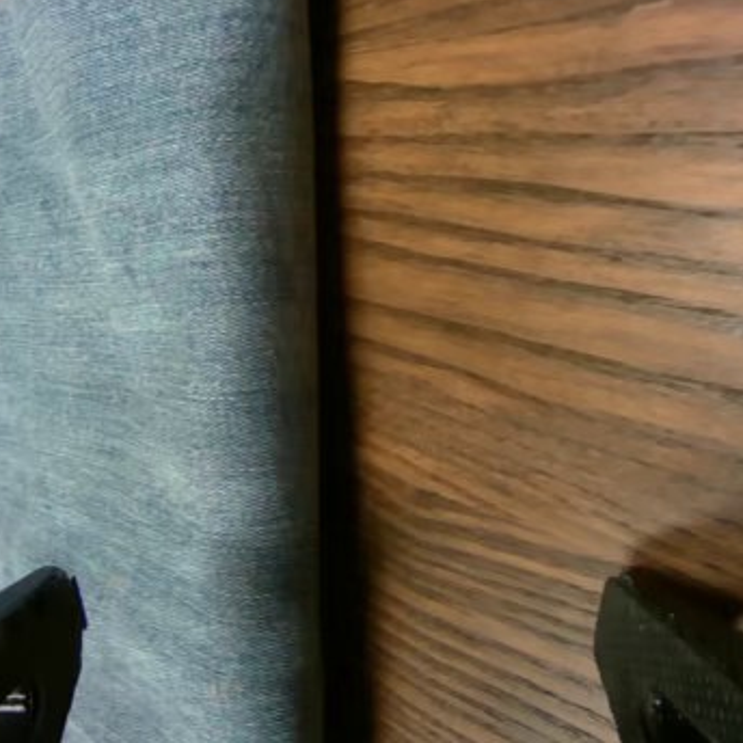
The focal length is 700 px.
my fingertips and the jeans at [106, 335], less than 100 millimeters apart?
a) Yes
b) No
a
